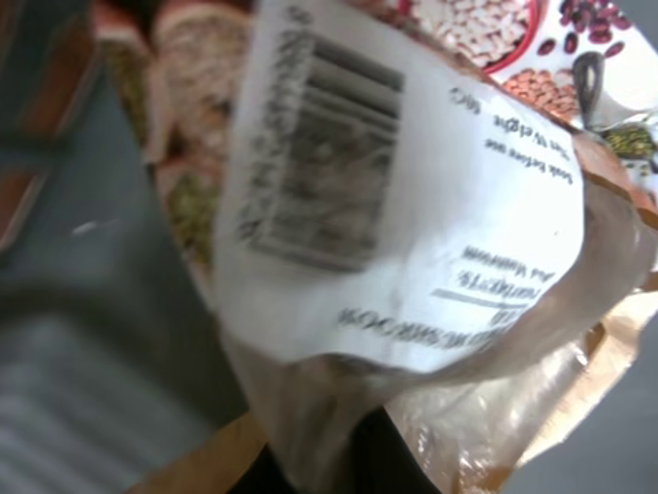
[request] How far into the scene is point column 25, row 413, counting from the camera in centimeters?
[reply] about 14.5 cm
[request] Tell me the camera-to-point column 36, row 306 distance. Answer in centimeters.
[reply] about 13.6 cm
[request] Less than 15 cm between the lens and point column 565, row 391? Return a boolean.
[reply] true
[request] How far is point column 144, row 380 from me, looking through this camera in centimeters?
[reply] about 14.2 cm
